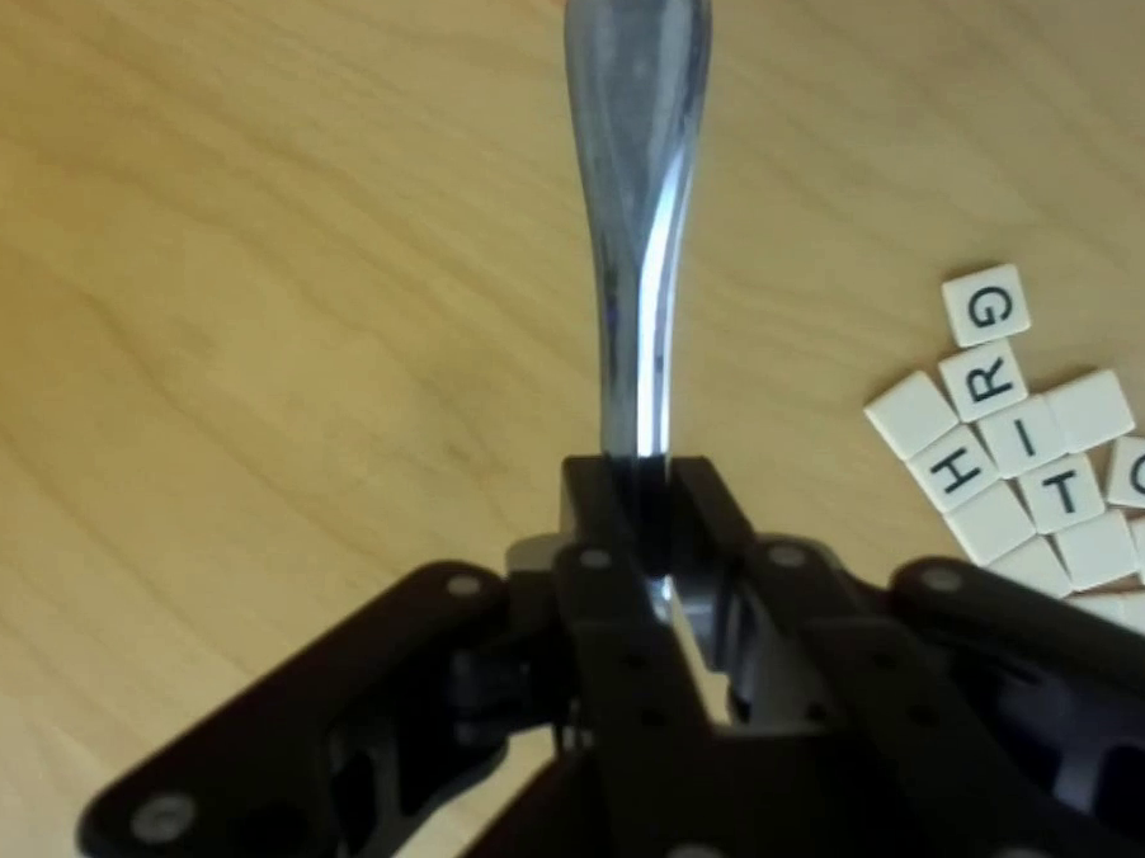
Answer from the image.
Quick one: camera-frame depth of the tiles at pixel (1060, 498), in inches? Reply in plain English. From the lens, the tiles at pixel (1060, 498) is about 10.2 in away.
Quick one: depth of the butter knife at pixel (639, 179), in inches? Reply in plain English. From the lens, the butter knife at pixel (639, 179) is about 6.2 in away.
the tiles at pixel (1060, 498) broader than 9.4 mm yep
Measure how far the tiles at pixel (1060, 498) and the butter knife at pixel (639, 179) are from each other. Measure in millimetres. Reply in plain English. The butter knife at pixel (639, 179) lies at a distance from the tiles at pixel (1060, 498) of about 181 mm.
